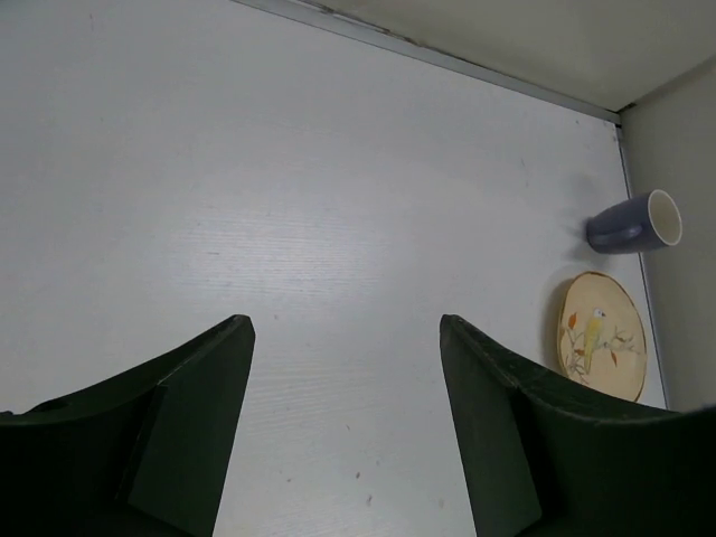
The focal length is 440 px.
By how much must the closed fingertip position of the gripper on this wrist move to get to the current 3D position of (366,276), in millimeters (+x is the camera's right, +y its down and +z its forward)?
(11, -14, 317)

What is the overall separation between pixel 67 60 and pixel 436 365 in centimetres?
45.5

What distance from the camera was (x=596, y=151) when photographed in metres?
0.739

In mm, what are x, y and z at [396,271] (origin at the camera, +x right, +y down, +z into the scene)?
(39, -4, 487)

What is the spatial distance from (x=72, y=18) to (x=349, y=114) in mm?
271

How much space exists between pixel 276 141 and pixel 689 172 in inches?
27.52

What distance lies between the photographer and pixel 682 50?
655mm

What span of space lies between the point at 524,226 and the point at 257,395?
425 mm

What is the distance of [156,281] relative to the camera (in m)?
0.368

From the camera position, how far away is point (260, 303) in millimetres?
407

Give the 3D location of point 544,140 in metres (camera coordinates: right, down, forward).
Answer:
(0.283, -0.208, 0.672)

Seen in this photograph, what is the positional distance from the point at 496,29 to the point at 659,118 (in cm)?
41.1

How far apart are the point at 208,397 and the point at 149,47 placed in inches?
16.32

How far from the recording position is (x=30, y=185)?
0.338 meters

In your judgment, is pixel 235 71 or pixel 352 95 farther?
pixel 352 95

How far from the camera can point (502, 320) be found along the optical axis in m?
0.554

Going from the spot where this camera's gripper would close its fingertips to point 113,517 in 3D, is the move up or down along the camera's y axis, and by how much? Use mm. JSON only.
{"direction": "down", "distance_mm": 23}

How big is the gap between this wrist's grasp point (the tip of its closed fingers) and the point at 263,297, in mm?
275

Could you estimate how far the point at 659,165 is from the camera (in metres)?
0.772

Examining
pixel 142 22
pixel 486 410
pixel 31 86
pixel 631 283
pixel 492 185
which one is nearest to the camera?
pixel 486 410

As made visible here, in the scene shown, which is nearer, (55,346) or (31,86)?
(55,346)

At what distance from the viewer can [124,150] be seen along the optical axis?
1.232 feet

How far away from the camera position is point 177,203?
0.389m

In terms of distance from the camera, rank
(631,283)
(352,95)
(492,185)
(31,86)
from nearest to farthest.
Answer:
(31,86)
(352,95)
(492,185)
(631,283)

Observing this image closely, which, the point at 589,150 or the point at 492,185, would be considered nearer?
the point at 492,185

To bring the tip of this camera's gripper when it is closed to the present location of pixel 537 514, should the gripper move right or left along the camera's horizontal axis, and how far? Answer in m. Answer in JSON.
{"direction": "right", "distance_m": 0.035}

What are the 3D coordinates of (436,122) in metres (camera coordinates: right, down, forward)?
(0.098, -0.197, 0.566)
